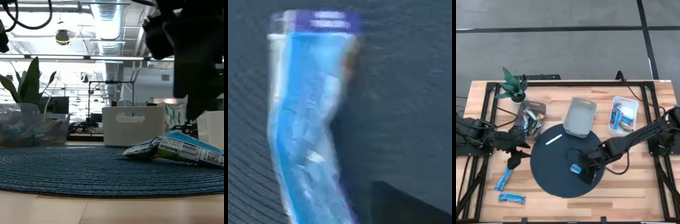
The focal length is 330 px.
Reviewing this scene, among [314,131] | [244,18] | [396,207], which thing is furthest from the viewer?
[244,18]

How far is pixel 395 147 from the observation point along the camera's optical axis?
6.48 inches

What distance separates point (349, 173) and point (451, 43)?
0.075 m

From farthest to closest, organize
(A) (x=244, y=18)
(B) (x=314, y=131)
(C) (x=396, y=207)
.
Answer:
(A) (x=244, y=18)
(B) (x=314, y=131)
(C) (x=396, y=207)

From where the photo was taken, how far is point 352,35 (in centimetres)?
15.9

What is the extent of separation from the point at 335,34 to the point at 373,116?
4.2cm

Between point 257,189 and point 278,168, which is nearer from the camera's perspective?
point 278,168

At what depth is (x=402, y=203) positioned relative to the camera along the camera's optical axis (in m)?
0.091

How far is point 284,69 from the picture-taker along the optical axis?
0.154m

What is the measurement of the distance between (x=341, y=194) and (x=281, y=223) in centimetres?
4.6

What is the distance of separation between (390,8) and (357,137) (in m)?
0.061

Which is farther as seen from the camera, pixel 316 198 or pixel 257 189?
pixel 257 189

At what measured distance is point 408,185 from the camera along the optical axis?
165 millimetres

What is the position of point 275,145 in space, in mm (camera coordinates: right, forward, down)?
(-30, 153, 16)

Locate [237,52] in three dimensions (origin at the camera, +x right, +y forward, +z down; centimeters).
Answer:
(-5.5, 17.3, -3.3)

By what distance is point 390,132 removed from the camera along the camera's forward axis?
164 millimetres

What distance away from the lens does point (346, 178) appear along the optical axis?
16.9 cm

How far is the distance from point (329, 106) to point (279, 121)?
0.024 meters

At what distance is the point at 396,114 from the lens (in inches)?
6.44

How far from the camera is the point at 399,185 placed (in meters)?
0.165

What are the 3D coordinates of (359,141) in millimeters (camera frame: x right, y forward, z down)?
(9, 167, 15)

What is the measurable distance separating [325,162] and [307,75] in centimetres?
4.0

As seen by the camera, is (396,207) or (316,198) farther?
(316,198)
